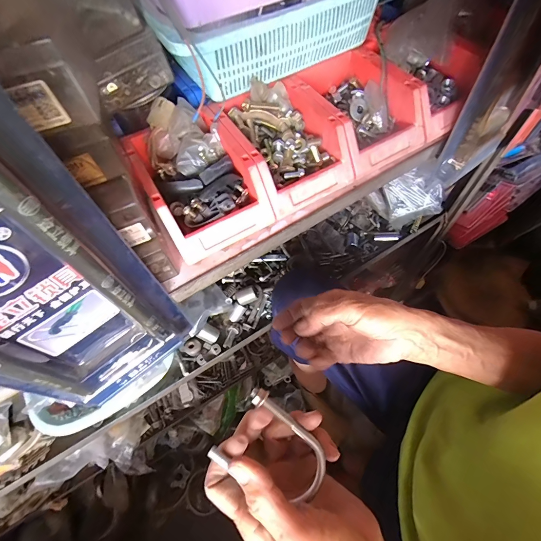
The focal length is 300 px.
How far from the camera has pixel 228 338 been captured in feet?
1.794

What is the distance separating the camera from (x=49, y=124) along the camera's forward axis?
202mm

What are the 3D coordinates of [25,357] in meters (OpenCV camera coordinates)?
(-0.185, 0.066, 0.228)

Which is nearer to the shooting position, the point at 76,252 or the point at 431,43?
the point at 76,252

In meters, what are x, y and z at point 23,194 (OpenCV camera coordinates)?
(-0.126, -0.039, 0.154)

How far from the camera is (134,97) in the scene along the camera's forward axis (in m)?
0.333

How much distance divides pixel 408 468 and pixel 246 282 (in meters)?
0.391

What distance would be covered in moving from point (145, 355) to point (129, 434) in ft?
1.561

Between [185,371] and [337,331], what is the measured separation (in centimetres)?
30.7

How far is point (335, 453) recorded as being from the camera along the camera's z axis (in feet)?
0.747

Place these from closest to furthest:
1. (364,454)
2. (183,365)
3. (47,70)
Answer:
(47,70), (183,365), (364,454)

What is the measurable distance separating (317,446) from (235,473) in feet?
0.220

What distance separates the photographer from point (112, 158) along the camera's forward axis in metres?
0.244

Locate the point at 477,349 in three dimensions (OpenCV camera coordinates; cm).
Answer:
(20.6, 7.9, 30.1)

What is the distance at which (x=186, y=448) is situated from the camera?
1.005 m

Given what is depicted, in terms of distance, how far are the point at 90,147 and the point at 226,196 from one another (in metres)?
0.126

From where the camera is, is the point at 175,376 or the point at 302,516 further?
the point at 175,376

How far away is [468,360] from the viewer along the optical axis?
0.300 m

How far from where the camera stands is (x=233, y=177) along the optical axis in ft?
1.057

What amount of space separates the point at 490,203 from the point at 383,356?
2.273 feet

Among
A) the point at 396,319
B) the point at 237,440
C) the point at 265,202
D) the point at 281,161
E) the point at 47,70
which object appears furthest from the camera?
the point at 281,161

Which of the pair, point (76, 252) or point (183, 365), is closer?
point (76, 252)

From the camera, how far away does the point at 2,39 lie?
0.171m
